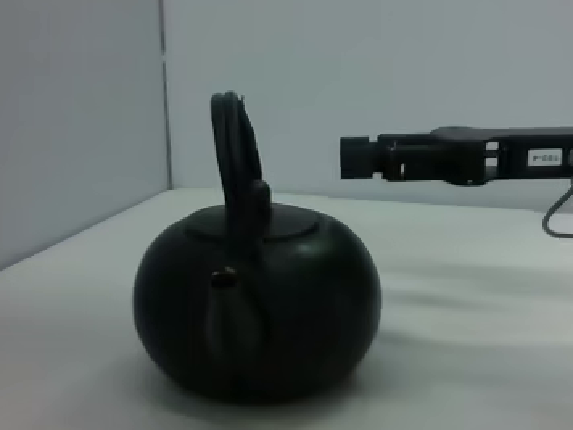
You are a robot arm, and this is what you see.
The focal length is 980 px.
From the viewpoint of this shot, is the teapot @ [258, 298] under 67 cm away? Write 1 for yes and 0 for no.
1
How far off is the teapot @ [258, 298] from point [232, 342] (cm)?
2.4
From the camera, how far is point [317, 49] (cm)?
90.1
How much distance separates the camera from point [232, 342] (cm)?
46.6
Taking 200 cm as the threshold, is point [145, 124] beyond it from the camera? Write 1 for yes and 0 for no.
0
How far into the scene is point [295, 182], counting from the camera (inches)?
37.2
